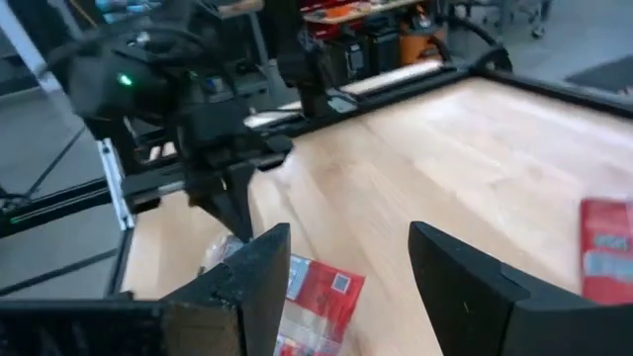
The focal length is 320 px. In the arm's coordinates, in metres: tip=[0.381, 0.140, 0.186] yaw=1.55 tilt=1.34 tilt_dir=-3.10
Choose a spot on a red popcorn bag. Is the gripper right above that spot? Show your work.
Red popcorn bag: at (323, 287)
Spot straight below the gripper: below the picture
Gap right in the picture ≈ -0.041 m
Gap up in the picture ≈ 0.085 m
Picture right, in the arm's axes = (cos(yaw), sin(yaw)) = (cos(1.55), sin(1.55)) = (0.021, 1.000)
Picture up, in the arm's axes = (-sin(yaw), cos(yaw)) = (-1.000, 0.021)
Move = gap right × picture right + gap up × picture up = -0.041 × (0.021, 1.000) + 0.085 × (-1.000, 0.021) = (-0.086, -0.039) m
Goal = tip + move = (0.381, 0.140) + (-0.086, -0.039) = (0.295, 0.101) m
Distance to move = √((-0.086)² + (-0.039)²) = 0.094 m
Lined up (within 0.02 m)? 0.094 ≥ 0.02, so no
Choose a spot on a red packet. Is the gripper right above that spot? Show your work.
Red packet: at (605, 213)
Spot straight below the gripper: below the picture
Gap right in the picture ≈ 0.237 m
Gap up in the picture ≈ 0.166 m
Picture right, in the arm's axes = (cos(yaw), sin(yaw)) = (cos(1.55), sin(1.55)) = (0.021, 1.000)
Picture up, in the arm's axes = (-sin(yaw), cos(yaw)) = (-1.000, 0.021)
Move = gap right × picture right + gap up × picture up = 0.237 × (0.021, 1.000) + 0.166 × (-1.000, 0.021) = (-0.161, 0.240) m
Goal = tip + move = (0.381, 0.140) + (-0.161, 0.240) = (0.220, 0.380) m
Distance to move = √((-0.161)² + 0.240²) = 0.289 m
Lined up (within 0.02 m)? 0.289 ≥ 0.02, so no
